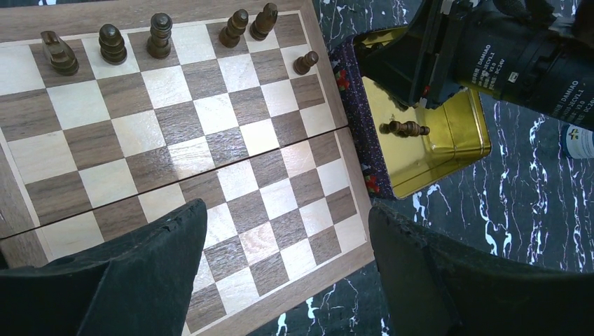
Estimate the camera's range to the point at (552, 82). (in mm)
193 mm

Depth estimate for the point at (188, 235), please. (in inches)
4.8 in

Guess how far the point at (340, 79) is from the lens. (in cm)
30.6 cm

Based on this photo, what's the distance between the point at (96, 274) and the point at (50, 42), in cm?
17.8 cm

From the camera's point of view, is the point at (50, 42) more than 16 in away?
no

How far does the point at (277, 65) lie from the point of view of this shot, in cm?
27.9 cm

